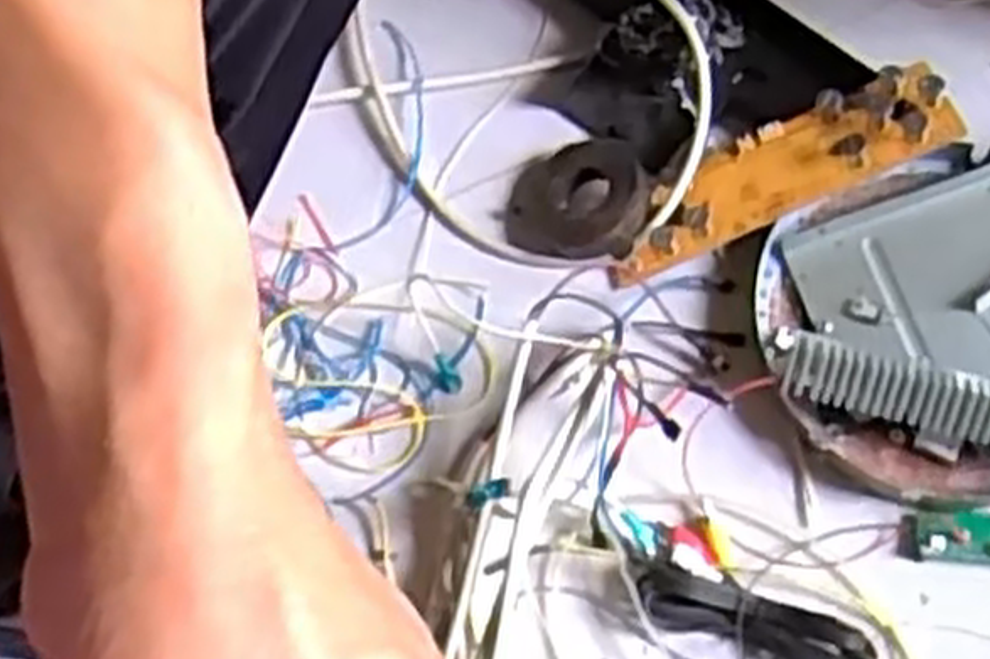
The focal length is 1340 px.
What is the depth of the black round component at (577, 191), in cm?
74.8
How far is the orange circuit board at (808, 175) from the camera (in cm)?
74.0
